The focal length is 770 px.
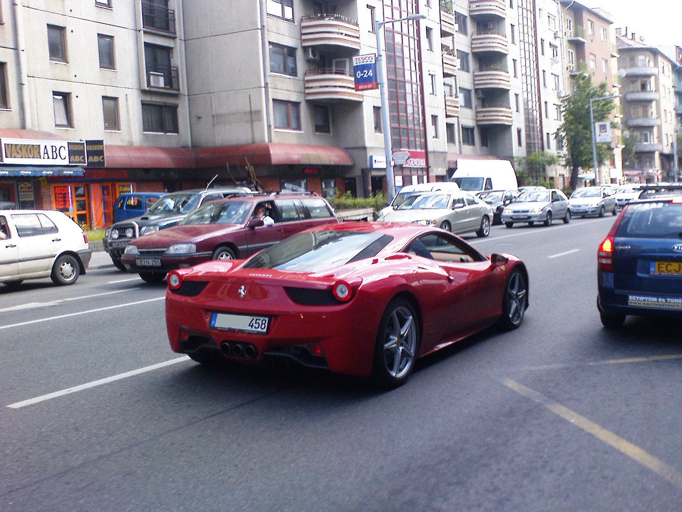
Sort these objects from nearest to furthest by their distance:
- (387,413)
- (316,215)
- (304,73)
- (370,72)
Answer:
1. (387,413)
2. (316,215)
3. (370,72)
4. (304,73)

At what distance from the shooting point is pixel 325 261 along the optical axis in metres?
5.90

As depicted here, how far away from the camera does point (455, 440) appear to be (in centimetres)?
449

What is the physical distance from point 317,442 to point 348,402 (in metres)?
0.86

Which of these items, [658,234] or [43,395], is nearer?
[43,395]

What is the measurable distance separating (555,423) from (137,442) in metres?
2.57

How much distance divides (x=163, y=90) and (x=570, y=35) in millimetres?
53930

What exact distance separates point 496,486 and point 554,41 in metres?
73.7

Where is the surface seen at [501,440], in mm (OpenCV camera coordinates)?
(938, 1075, 4479)

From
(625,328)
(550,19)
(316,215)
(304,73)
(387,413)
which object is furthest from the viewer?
(550,19)

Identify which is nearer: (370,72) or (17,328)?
(17,328)

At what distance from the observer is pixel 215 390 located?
578 centimetres

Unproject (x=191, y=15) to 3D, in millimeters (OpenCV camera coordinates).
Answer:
(-7149, -11492, 36697)

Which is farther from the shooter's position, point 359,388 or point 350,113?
point 350,113

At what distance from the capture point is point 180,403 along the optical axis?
215 inches

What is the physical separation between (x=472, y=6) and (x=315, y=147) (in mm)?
26173

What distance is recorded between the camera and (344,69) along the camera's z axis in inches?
1593

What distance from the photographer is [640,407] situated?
16.7ft

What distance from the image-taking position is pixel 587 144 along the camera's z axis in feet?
204

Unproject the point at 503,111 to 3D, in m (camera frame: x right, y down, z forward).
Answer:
(12.24, -10.93, 57.98)

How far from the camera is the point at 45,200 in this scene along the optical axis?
1174 inches

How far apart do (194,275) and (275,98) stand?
31.5m

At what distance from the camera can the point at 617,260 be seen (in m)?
7.21
